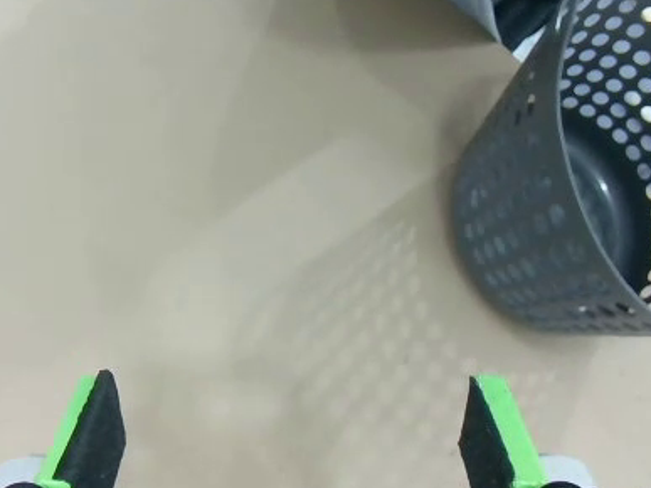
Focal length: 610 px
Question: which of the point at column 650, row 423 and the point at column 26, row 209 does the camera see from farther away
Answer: point at column 650, row 423

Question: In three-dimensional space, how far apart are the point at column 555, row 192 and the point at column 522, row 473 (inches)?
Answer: 9.7

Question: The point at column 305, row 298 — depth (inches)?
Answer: 18.0

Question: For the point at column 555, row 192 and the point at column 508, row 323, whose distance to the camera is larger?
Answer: point at column 508, row 323

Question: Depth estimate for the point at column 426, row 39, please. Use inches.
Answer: 21.3

